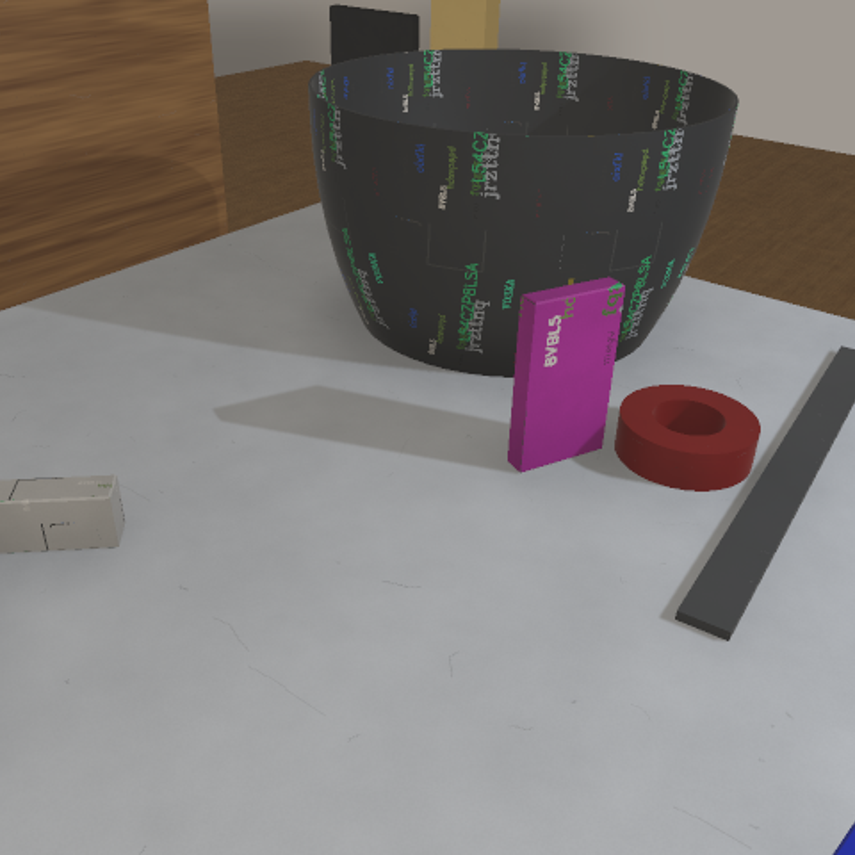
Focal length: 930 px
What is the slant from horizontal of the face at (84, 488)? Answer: 1 deg
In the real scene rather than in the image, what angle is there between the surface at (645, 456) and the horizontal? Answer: 90 deg
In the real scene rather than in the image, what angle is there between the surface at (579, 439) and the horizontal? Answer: 90 deg
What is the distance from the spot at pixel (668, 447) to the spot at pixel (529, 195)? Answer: 13 cm
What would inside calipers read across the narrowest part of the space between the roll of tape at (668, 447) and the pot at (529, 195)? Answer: 4 cm
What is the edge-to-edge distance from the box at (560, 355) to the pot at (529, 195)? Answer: 4 cm
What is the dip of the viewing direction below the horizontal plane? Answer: 31 deg
